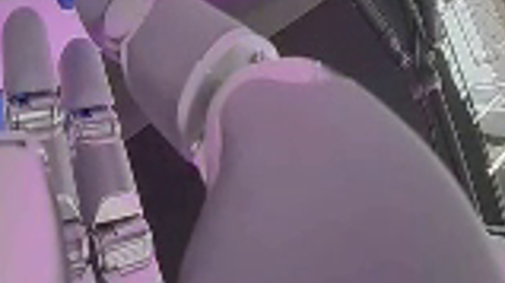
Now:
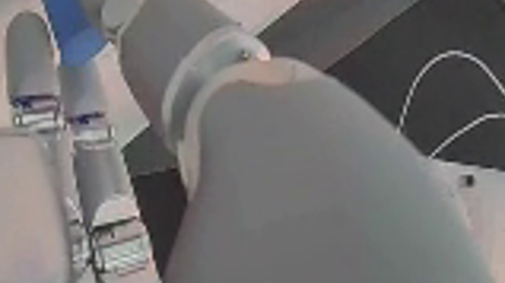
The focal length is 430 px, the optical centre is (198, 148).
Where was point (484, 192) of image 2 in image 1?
hidden
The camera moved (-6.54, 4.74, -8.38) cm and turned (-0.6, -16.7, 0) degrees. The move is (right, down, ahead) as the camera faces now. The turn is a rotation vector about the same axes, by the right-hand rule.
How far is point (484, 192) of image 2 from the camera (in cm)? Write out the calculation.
Match in image 1: hidden, so can't triangulate
Depth ≈ 36.4 cm
